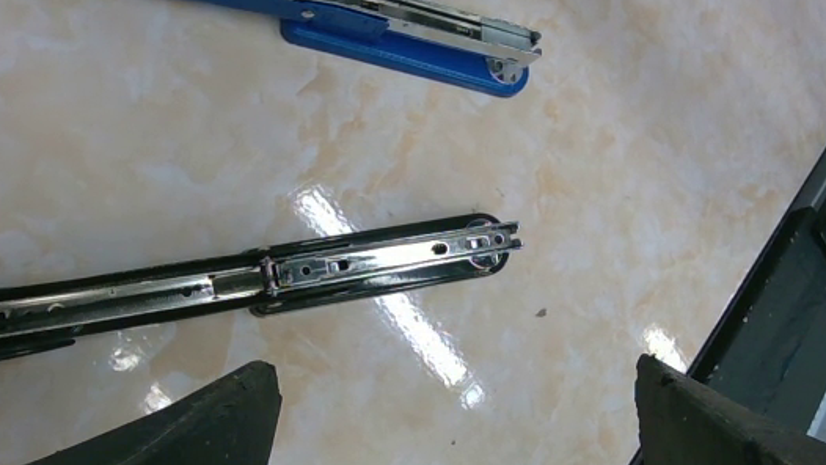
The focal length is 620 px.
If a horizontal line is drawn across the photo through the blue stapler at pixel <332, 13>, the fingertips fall below it.
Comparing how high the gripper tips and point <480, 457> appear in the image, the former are higher.
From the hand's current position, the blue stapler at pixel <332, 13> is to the left.
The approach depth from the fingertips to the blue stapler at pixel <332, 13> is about 21.5 centimetres.
